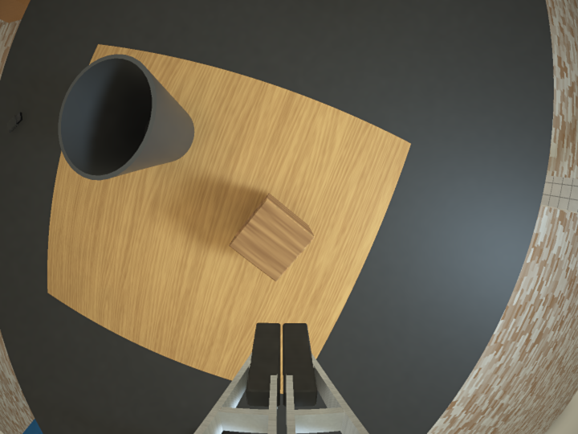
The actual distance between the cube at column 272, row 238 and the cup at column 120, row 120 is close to 17.0 cm.
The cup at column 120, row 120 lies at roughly 19.9 cm from the camera.
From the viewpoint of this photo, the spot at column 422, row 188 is 26.6 cm away.
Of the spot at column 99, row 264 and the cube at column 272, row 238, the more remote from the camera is the spot at column 99, row 264.
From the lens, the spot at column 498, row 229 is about 27.9 cm away.
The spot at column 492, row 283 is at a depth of 29.2 cm.
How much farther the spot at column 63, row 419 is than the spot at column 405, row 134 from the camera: 6.9 cm.
